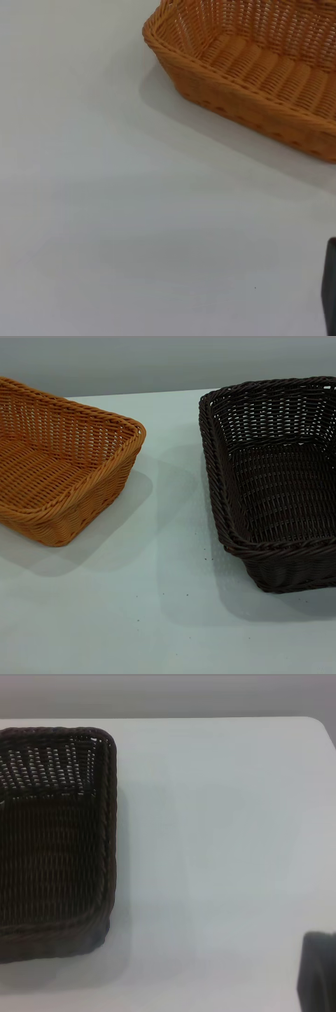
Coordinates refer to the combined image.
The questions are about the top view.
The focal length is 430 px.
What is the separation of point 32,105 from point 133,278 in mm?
253

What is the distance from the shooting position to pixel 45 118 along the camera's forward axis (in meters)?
0.519

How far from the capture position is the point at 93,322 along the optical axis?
15.29 inches

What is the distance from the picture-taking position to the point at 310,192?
0.457 metres

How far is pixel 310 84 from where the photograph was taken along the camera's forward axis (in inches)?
20.86

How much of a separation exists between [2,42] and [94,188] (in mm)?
265

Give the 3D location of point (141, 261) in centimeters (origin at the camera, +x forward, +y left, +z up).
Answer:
(41.8, 2.6, -9.1)

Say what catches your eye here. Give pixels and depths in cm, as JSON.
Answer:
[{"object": "brown basket", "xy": [281, 126], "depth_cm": 45.3}]

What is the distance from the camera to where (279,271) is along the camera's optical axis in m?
0.410

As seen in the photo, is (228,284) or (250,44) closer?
(228,284)

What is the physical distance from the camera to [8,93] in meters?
0.541

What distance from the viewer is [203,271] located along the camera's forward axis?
0.412m

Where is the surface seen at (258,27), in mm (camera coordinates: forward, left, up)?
(563, -119, 185)

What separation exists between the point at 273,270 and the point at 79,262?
187mm

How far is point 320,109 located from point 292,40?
0.344 feet

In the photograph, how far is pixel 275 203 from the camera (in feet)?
1.479
